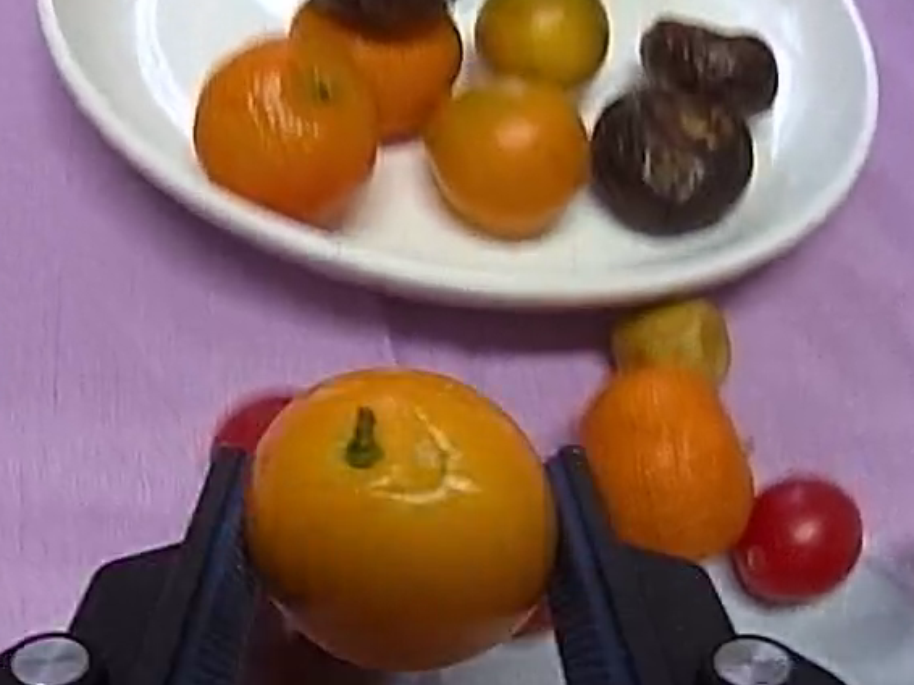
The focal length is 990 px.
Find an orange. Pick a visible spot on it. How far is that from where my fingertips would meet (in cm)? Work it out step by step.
Where the fingertips would meet: pixel (395, 493), depth ≈ 13.1 cm
Orange: pixel (401, 521), depth ≈ 9.6 cm
Forward = object depth - fingertip depth = 9.6 - 13.1 = -3.5 cm
Right of the fingertips ≈ 0.1 cm
Down from the fingertips ≈ -0.6 cm
Distance = sqrt(forward^2 + right^2 + down^2) = sqrt((-3.5)^2 + 0.1^2 + (-0.6)^2) = 3.6 cm
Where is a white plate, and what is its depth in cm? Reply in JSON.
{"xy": [801, 205], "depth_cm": 24.1}
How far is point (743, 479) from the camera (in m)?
0.190
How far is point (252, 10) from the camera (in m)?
0.303
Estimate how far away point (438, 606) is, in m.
0.097
